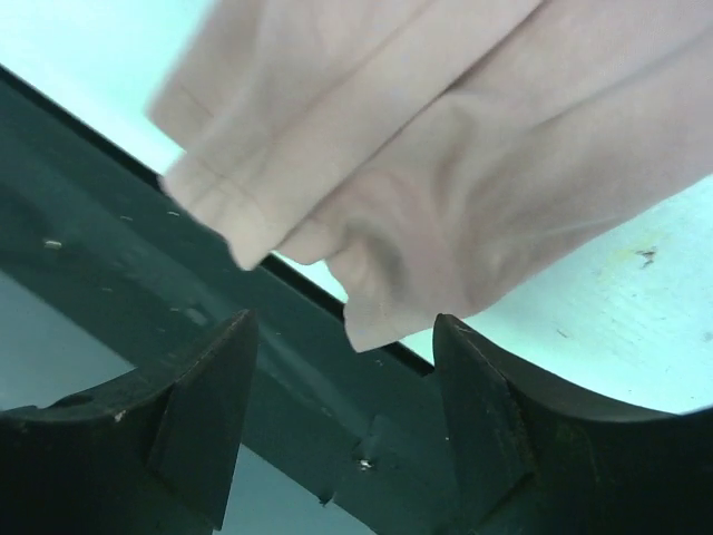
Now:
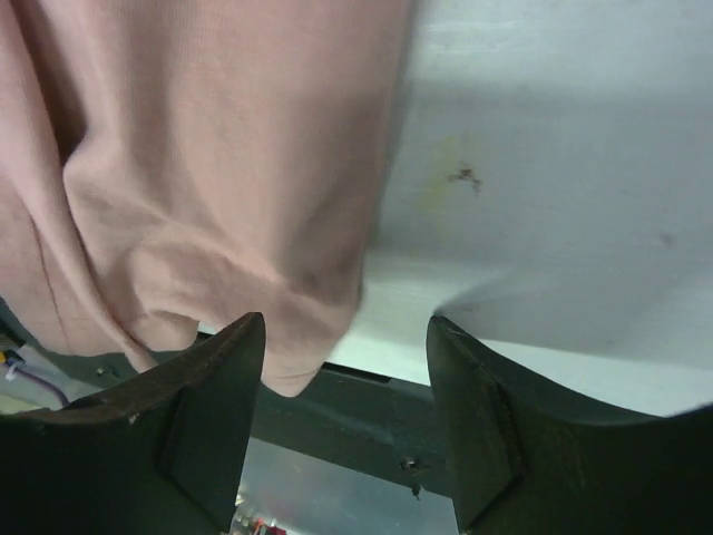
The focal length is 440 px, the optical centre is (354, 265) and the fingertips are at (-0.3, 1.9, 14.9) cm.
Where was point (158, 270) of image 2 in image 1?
[389, 193]
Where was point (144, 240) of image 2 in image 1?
[392, 169]
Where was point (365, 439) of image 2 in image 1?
[340, 427]
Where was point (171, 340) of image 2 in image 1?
[308, 250]
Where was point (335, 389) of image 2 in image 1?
[361, 366]
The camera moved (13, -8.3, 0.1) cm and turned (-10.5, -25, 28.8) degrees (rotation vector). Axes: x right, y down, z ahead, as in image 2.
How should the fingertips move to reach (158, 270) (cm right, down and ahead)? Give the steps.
Same point in image 1: (389, 193)
Lens distortion: small
Without the rotation = (389, 193) rotated by (10.5, 25, -28.8) degrees = (530, 31)
Disparity in x = 530 − 158 = 372 px
Pixels from centre = 530 − 354 = 176 px
Depth = (focal length × move right − pixels from centre × move ahead) ÷ disparity = (440 × 13 − 176 × 0.1) ÷ 372 = (5720 − 17.6) ÷ 372 = 5702.4 ÷ 372 = 15.3 cm
Right of the camera = (x − centre x) × depth ÷ focal length = (158 − 354) × 15.3 ÷ 440 = -6.8 cm
Down from the camera = (y − centre y) × depth ÷ focal length = (270 − 265) × 15.3 ÷ 440 = 0.2 cm
From the fingertips = (right, down, depth) − fingertips = (-6.8, 0.2, 15.3) − (-0.3, 1.9, 14.9) = (-6.5, -1.7, 0.4) cm
Would the fingertips close on that exact spot? no
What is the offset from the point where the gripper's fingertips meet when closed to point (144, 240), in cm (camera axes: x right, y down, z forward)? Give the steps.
Same point in image 1: (392, 169)
Lens distortion: small
Without the rotation = (392, 169) rotated by (10.5, 25, -28.8) degrees = (520, 3)
Disparity in x = 520 − 144 = 376 px
Pixels from centre = 520 − 354 = 166 px
Depth = (focal length × move right − pixels from centre × move ahead) ÷ disparity = (440 × 13 − 166 × 0.1) ÷ 376 = (5720 − 16.6) ÷ 376 = 5703.4 ÷ 376 = 15.2 cm
Right of the camera = (x − centre x) × depth ÷ focal length = (144 − 354) × 15.2 ÷ 440 = -7.3 cm
Down from the camera = (y − centre y) × depth ÷ focal length = (240 − 265) × 15.2 ÷ 440 = -0.9 cm
From the fingertips = (right, down, depth) − fingertips = (-7.3, -0.9, 15.2) − (-0.3, 1.9, 14.9) = (-7.0, -2.8, 0.3) cm
Would the fingertips close on that exact spot? no
